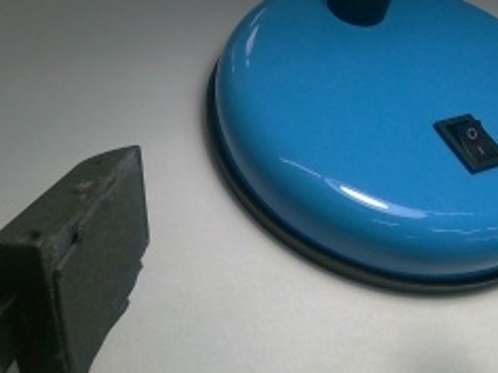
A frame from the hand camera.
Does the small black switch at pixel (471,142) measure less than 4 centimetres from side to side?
Yes
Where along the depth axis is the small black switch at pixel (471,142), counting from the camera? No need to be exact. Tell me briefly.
The small black switch at pixel (471,142) has a depth from the camera of 0.15 metres.
